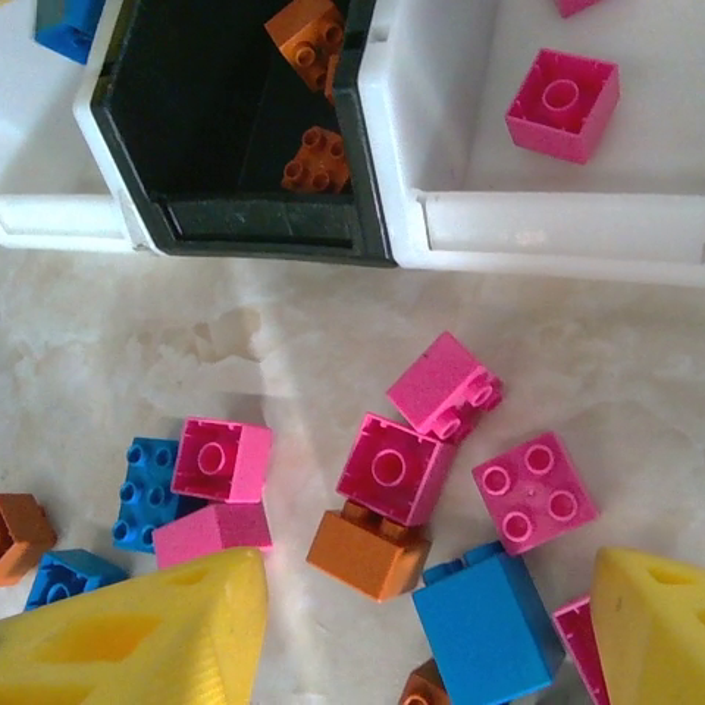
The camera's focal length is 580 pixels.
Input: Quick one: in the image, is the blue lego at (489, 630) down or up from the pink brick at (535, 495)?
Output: Down.
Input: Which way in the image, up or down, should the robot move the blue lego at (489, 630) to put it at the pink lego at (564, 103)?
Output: Up.
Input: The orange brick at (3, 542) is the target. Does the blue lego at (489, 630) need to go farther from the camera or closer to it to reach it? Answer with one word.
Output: Farther.
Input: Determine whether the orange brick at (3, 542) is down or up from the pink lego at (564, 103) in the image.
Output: Down.
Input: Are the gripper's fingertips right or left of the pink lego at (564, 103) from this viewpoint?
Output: Left.
